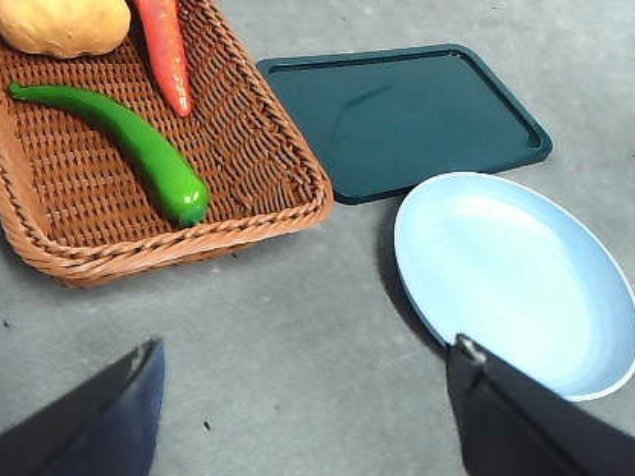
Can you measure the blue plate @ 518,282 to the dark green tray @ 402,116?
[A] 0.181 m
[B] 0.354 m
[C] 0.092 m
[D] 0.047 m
[A]
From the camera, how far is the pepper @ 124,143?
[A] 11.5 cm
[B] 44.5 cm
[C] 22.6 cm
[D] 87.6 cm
[B]
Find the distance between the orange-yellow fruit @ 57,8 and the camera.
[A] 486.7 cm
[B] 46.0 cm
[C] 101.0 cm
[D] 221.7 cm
[B]
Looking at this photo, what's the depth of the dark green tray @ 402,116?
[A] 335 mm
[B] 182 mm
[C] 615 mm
[C]
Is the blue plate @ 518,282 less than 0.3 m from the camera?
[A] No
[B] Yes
[A]
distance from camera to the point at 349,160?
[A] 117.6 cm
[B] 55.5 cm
[B]
